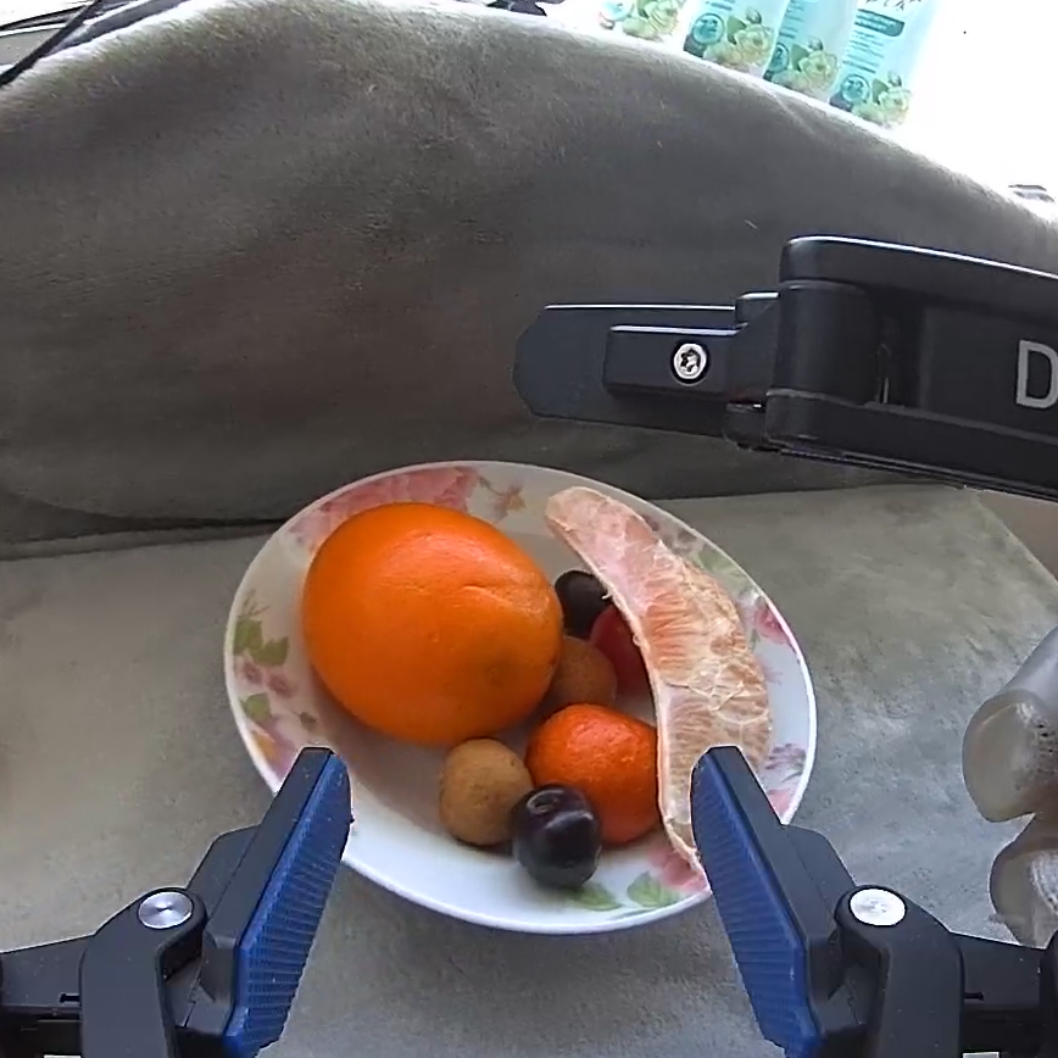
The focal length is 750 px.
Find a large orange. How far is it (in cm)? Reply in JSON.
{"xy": [429, 619], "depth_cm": 17.8}
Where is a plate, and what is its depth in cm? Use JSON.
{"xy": [280, 707], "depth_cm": 19.1}
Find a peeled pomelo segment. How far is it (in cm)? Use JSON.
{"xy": [707, 680], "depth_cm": 19.2}
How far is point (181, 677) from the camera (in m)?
0.22
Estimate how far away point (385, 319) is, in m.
0.23
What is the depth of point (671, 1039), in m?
0.16
